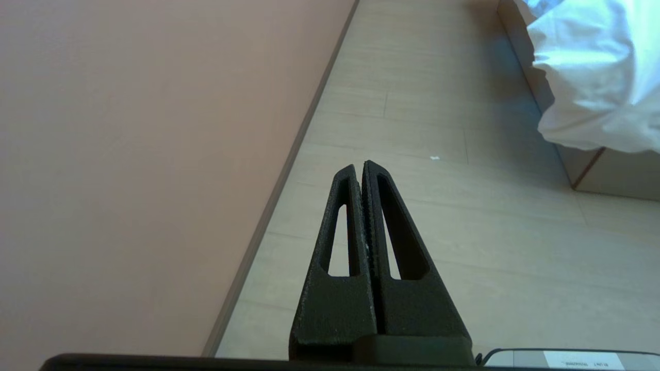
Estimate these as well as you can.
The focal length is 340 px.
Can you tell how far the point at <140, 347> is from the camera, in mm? That's 468 mm.
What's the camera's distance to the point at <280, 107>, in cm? I'd estimate 93.9 cm.
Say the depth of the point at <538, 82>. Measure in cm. Approximately 134.3 cm.
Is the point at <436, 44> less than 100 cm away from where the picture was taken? no
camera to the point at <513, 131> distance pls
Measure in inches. It's about 48.9 in away.
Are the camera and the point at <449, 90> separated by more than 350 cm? no
